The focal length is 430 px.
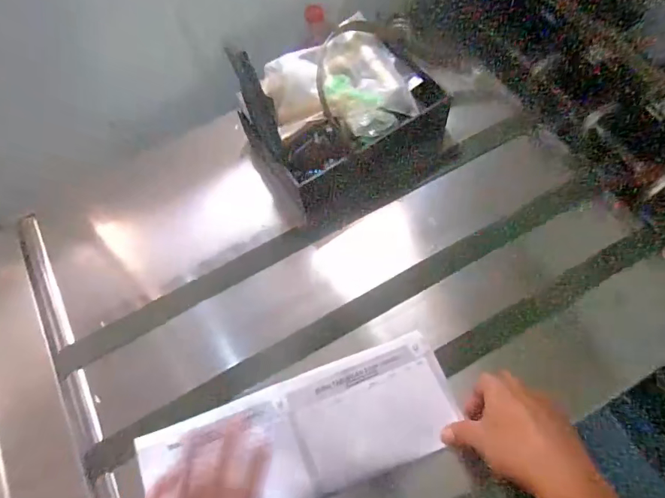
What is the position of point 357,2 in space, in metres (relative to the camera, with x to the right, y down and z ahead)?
(0.047, -0.451, 0.821)

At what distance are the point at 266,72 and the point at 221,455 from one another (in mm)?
440

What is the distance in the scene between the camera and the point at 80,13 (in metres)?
0.620

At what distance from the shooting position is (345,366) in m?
0.424

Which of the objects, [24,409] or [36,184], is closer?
[24,409]

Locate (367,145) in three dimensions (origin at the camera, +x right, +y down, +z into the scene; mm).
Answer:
(43, -122, 522)

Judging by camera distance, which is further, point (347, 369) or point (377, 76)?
point (377, 76)

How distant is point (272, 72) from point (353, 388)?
388 millimetres

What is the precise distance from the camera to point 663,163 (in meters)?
0.522

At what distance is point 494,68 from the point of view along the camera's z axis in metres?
0.609

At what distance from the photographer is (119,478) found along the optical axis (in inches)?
16.74

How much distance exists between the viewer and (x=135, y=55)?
683 mm

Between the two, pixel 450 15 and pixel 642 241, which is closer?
pixel 642 241

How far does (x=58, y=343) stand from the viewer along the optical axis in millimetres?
493

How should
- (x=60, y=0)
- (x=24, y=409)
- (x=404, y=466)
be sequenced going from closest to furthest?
1. (x=404, y=466)
2. (x=24, y=409)
3. (x=60, y=0)

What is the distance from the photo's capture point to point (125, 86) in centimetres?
69.1

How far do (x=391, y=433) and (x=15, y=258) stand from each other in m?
0.492

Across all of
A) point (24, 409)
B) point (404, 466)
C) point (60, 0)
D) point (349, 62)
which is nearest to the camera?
point (404, 466)

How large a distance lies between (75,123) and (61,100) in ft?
0.114

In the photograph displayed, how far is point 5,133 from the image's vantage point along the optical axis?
59.8 centimetres

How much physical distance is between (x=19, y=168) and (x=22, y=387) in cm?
32.2

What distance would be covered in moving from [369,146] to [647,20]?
36.4cm

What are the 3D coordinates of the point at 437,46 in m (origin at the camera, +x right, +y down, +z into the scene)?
(0.147, -0.280, 0.617)
